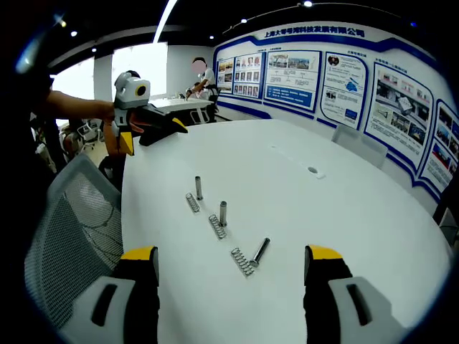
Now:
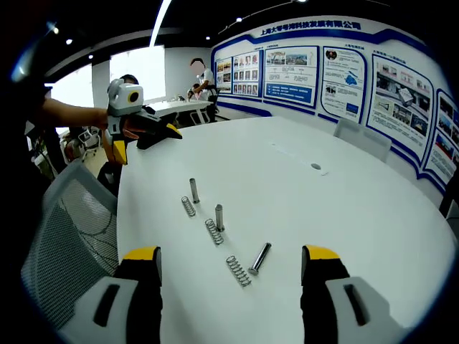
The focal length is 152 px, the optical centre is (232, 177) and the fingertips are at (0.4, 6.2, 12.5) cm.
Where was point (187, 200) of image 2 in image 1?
[191, 196]
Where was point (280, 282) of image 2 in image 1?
[278, 274]
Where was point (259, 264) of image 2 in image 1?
[259, 257]
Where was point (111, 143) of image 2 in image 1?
[117, 135]
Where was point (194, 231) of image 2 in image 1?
[198, 226]
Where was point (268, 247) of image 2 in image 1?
[267, 242]
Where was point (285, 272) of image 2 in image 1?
[283, 265]
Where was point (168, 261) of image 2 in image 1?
[172, 254]
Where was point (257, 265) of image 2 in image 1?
[257, 258]
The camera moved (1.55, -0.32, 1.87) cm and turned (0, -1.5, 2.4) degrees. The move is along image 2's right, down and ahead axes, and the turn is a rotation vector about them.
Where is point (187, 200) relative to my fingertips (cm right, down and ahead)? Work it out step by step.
Match in image 1: (191, 196)
Lens distortion: small
With the camera's turn undone = (191, 196) rotated by (0, 1.5, -2.4) degrees = (196, 197)
Disparity in x = 196 - 187 = 9 px, too small to triangulate
Depth ~ 31.6 cm
Right of the camera ~ -9.7 cm
Down from the camera ~ 5.0 cm
From the fingertips = (right, down, depth) - fingertips = (-9.7, 5.0, 31.6) - (0.4, 6.2, 12.5) = (-10.1, -1.2, 19.1) cm
Would closing now pinch that exact spot? no
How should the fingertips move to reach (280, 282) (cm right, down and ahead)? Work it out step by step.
Match in image 1: (278, 274)
Lens distortion: too large to triangulate
Depth ~ 17.4 cm
Right of the camera ~ 7.0 cm
Down from the camera ~ 15.4 cm
From the fingertips = (right, down, depth) - fingertips = (7.0, 15.4, 17.4) - (0.4, 6.2, 12.5) = (6.6, 9.2, 4.9) cm
Would closing now pinch that exact spot? no
